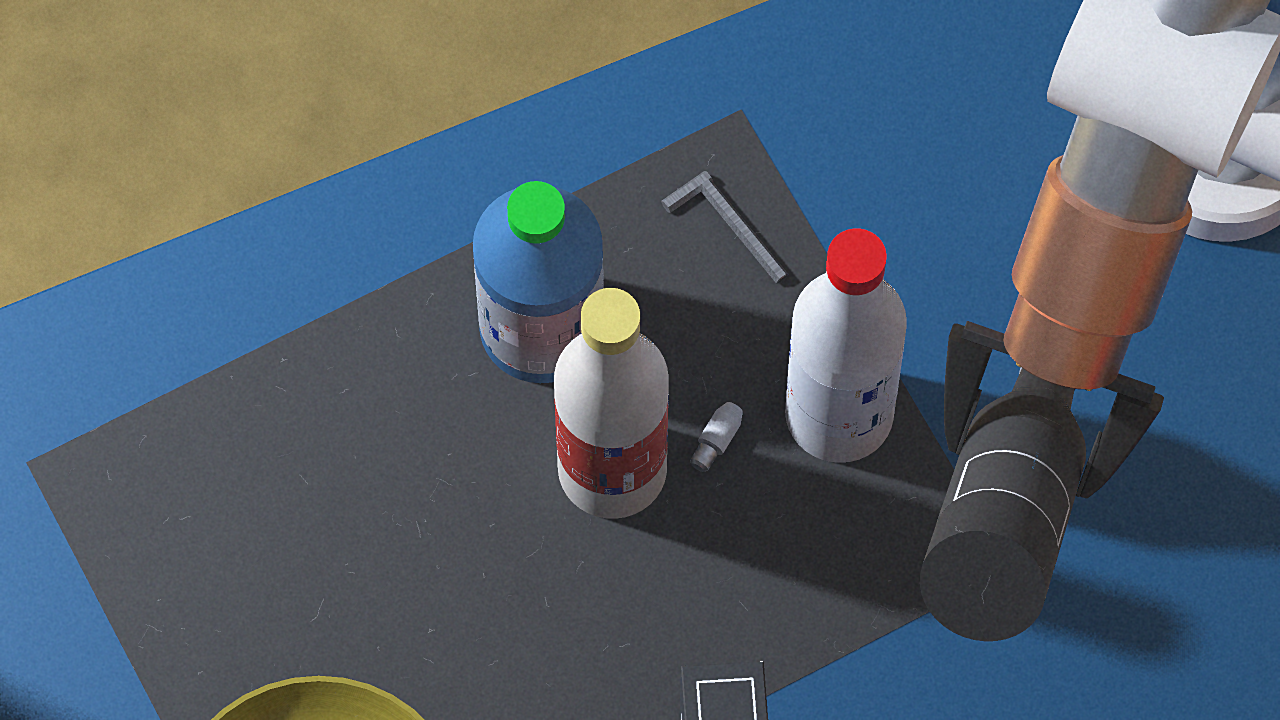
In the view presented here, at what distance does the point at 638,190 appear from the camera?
2.79 meters

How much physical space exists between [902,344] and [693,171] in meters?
0.23

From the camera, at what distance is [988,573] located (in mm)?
2344

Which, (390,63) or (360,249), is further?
(390,63)

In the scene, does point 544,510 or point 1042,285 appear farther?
point 544,510

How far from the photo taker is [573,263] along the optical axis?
2.63m

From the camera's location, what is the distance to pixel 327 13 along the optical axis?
3.70 meters

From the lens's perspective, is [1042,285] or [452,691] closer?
[1042,285]

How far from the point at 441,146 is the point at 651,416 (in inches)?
11.01

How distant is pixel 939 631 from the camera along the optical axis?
2701 mm

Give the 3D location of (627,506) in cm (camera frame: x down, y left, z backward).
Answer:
(8.0, 0.7, -270.7)

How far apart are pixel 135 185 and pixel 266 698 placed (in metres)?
1.06

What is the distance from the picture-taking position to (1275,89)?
264.2 centimetres

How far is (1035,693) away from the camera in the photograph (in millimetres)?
2689

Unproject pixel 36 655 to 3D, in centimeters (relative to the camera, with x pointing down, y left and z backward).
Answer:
(16.0, 32.6, -269.6)

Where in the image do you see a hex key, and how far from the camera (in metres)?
(730, 218), 2.777 metres

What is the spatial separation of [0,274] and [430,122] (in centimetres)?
33.4

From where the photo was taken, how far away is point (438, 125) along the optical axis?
367.0 cm
